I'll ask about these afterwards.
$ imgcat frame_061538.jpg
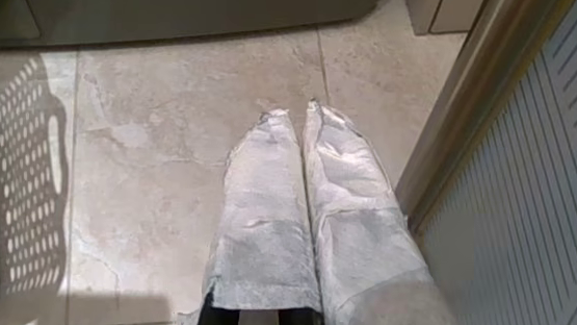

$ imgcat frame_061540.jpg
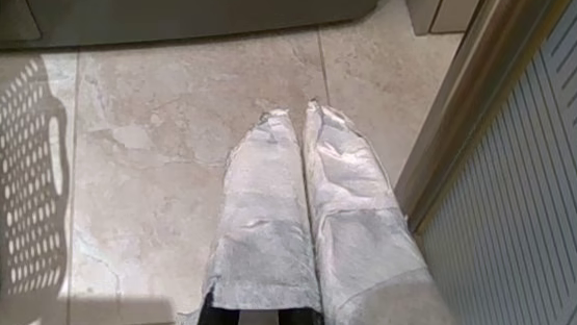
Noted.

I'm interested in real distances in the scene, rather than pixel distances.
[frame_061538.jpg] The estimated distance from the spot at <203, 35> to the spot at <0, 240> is 37.2 cm.
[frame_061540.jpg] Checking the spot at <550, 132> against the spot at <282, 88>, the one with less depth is the spot at <550, 132>.
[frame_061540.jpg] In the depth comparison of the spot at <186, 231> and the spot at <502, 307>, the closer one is the spot at <502, 307>.
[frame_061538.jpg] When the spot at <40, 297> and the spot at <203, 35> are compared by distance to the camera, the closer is the spot at <40, 297>.
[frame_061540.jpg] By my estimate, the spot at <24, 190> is 81.4 cm from the camera.
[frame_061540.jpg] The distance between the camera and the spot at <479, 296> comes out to 51.6 cm.
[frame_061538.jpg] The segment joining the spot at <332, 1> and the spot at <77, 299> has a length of 49.0 cm.
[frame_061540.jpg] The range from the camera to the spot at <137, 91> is 88.2 cm.
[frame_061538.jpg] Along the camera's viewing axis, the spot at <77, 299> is 75.6 cm out.
